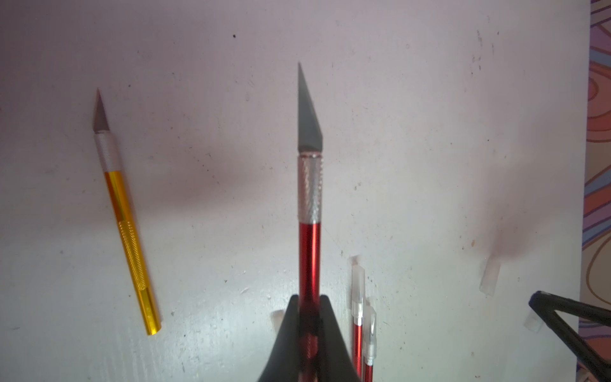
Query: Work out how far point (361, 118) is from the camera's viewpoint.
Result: Somewhere near 7in.
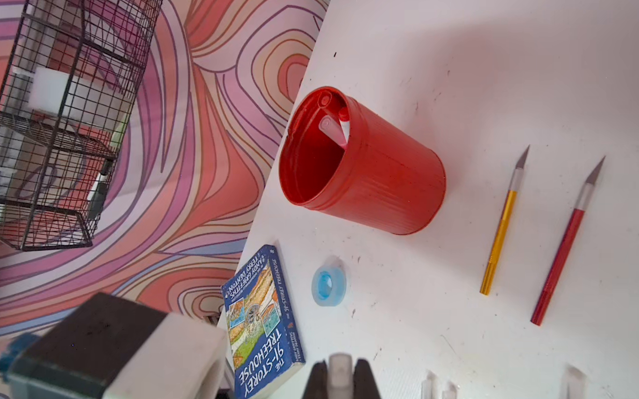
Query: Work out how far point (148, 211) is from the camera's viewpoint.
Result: Somewhere near 24in.
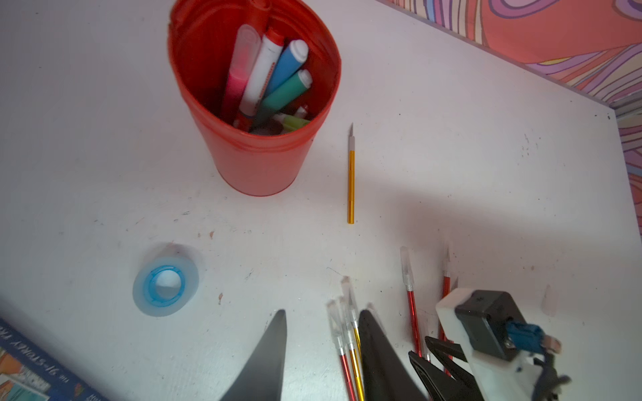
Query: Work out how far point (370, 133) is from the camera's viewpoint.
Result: Somewhere near 13in.
